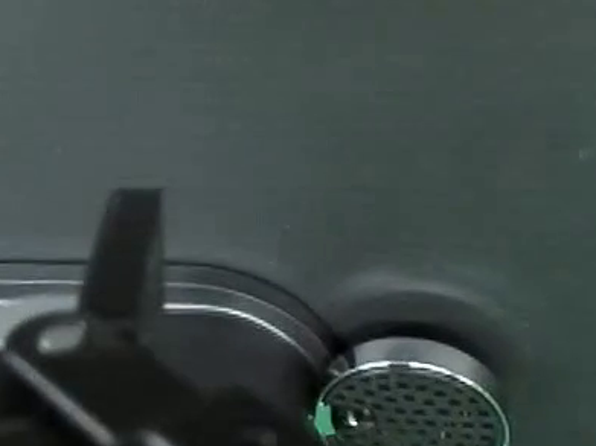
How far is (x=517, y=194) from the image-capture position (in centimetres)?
48.5

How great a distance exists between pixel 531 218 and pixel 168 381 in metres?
0.403

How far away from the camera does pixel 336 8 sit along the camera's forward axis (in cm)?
43.4

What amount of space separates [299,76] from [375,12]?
0.045 m

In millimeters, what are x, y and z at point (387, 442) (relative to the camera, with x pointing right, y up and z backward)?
(44, -109, -577)

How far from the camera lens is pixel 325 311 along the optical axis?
21.91 inches

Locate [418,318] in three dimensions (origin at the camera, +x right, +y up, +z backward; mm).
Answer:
(58, -45, -550)

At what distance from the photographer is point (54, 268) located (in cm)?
56.3

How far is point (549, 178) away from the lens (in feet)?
1.567

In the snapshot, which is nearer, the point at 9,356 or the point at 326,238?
the point at 9,356

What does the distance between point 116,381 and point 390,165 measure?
0.382 m

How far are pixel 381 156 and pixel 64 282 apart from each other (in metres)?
0.184

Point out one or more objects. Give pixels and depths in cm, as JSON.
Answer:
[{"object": "round metal drip tray", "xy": [412, 413], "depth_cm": 56.0}]

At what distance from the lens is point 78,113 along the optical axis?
490mm

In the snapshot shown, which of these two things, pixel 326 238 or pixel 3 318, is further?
pixel 3 318

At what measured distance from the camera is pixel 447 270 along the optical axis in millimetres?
524

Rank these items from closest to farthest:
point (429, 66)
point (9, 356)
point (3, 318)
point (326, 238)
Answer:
point (9, 356) < point (429, 66) < point (326, 238) < point (3, 318)

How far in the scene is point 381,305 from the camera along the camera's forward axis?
0.547 metres
